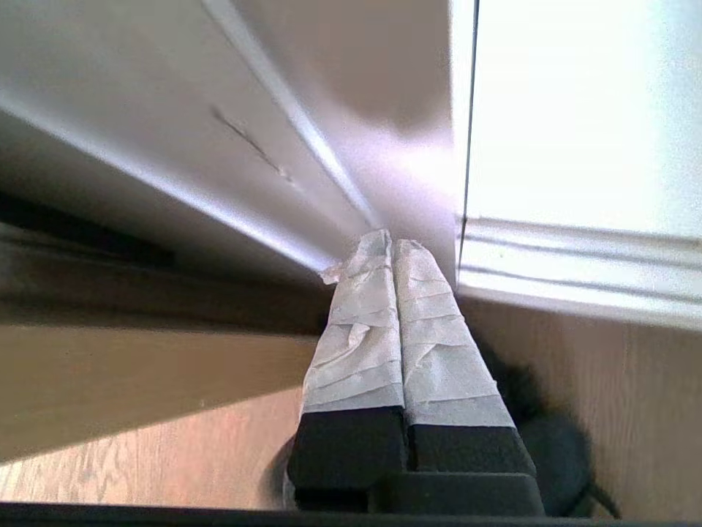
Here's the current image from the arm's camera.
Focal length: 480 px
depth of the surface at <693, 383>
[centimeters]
Approx. 60.9 cm

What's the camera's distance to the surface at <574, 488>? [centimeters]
Approx. 60.6 cm

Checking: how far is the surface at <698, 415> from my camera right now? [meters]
Approx. 0.601 m

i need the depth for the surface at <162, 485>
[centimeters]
Approx. 72.4 cm

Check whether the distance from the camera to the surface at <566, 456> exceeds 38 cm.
Yep

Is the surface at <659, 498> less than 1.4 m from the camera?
Yep

